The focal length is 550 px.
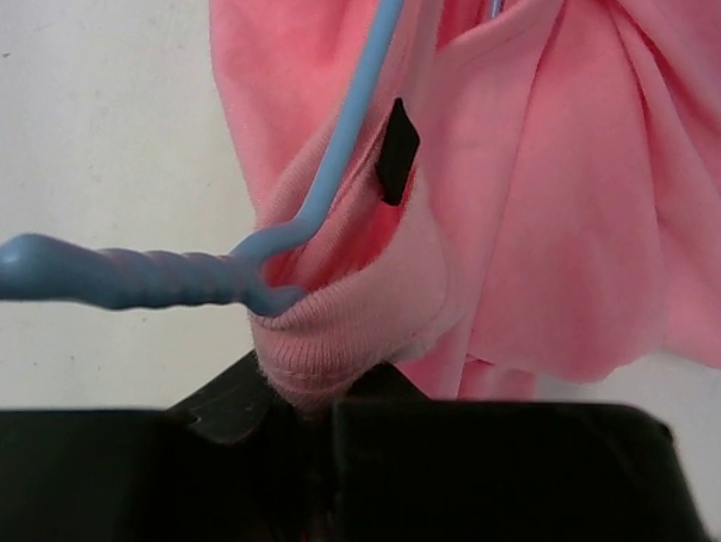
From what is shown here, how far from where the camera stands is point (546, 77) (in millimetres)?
177

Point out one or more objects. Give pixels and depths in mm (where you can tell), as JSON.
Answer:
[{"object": "thin light-blue wire hanger", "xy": [352, 121]}, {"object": "ribbed neckband", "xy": [337, 332], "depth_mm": 86}]

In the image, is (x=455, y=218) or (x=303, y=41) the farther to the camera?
(x=455, y=218)

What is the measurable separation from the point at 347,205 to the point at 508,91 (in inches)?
3.69

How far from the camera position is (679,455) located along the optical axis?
0.108 feet

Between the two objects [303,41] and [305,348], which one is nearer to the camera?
[305,348]

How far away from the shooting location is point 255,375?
0.093m

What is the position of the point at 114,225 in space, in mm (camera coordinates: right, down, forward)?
(-126, -24, 273)

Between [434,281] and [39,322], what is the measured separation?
0.269 metres

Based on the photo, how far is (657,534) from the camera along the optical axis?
3.0 centimetres

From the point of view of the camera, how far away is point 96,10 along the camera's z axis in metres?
0.252

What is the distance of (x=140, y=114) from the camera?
257 millimetres

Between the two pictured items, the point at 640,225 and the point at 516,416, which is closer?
the point at 516,416

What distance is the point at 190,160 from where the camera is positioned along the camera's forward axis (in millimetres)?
255

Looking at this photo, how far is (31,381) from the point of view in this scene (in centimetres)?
30.9

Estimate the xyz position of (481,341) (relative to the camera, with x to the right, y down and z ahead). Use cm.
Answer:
(4.3, 2.5, 20.1)

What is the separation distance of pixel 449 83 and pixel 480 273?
62 millimetres

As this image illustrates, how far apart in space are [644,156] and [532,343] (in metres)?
0.072
